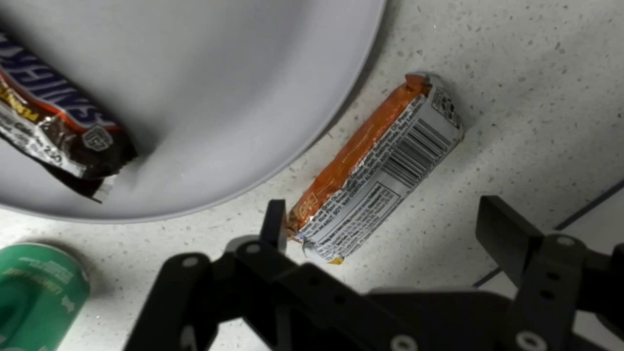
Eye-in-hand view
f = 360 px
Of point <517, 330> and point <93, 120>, point <93, 120> is lower.
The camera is 185 mm above the work surface.
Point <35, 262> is 20 mm above the work surface.
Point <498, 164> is 0 mm above the work surface.
